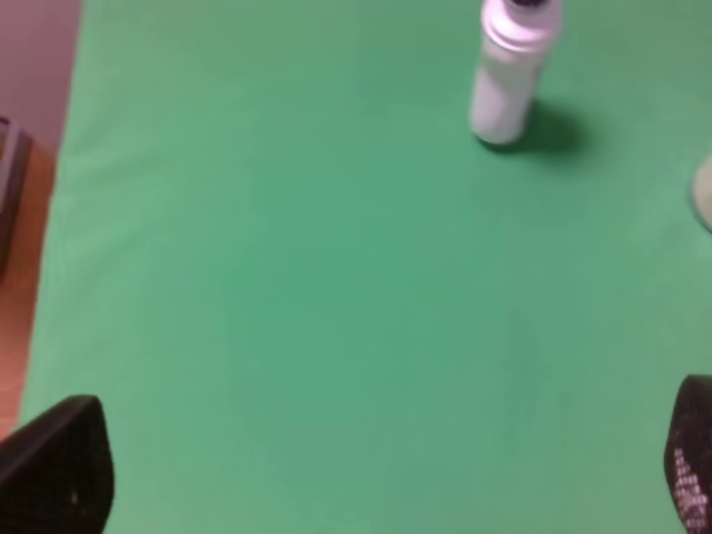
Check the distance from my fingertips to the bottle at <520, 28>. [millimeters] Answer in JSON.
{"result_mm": 273}
